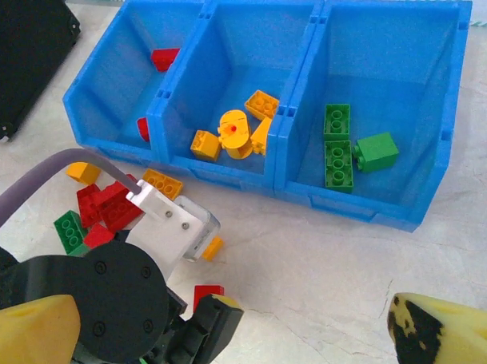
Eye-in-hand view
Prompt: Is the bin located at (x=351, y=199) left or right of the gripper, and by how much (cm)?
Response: right 12.8 cm

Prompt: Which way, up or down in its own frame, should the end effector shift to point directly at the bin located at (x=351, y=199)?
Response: down

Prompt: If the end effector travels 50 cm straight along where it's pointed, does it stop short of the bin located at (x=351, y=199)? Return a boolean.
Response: false

